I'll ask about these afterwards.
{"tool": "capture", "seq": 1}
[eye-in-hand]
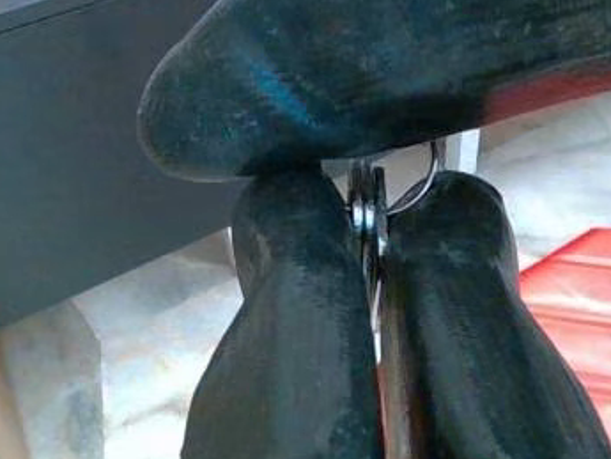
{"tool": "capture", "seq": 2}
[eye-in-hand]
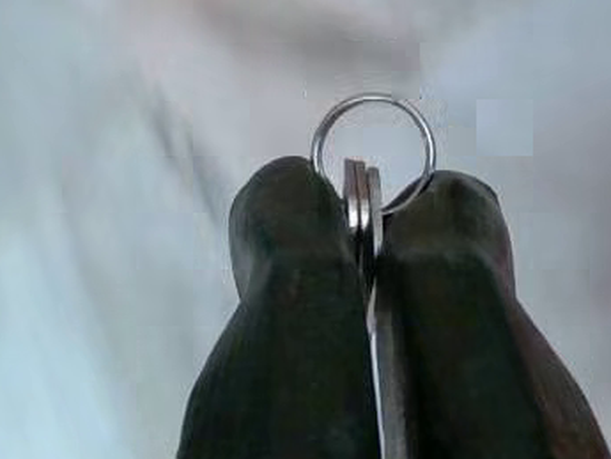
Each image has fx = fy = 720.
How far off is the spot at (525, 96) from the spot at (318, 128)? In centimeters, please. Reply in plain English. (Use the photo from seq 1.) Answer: Estimated: 2.6 cm.
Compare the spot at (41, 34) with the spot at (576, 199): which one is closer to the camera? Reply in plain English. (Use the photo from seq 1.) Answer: The closer one is the spot at (41, 34).
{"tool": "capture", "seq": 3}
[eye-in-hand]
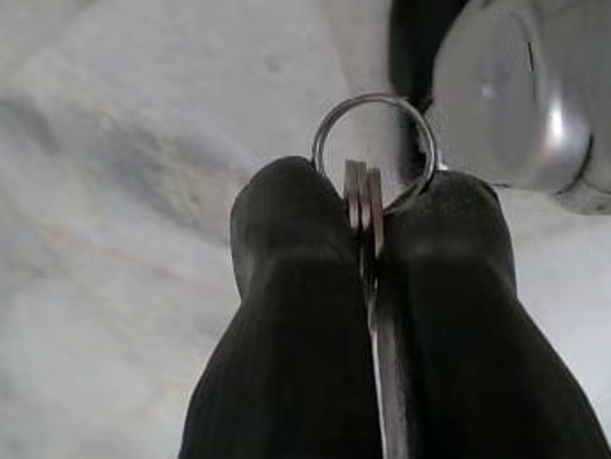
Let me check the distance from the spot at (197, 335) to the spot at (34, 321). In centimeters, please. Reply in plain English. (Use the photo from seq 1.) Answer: Roughly 24.5 cm in a straight line.
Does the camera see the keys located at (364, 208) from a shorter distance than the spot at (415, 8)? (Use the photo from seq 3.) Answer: Yes.
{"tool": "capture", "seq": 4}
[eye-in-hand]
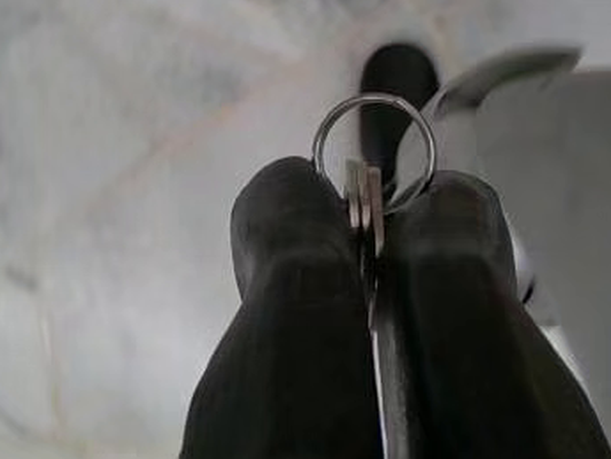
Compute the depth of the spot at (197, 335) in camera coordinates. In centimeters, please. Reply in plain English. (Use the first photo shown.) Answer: Its depth is about 98.9 cm.
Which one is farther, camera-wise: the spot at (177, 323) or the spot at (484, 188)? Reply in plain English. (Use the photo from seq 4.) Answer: The farther one is the spot at (177, 323).
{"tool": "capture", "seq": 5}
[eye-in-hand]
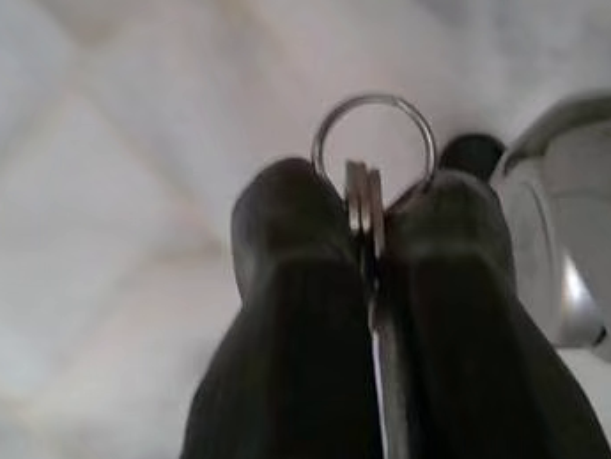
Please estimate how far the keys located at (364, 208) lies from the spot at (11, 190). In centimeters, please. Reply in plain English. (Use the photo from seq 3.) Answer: Just about 58.9 cm.
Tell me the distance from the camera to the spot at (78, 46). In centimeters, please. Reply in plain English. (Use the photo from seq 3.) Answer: 58.3 cm.
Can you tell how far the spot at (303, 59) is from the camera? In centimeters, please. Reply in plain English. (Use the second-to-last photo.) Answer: 58.8 cm or so.
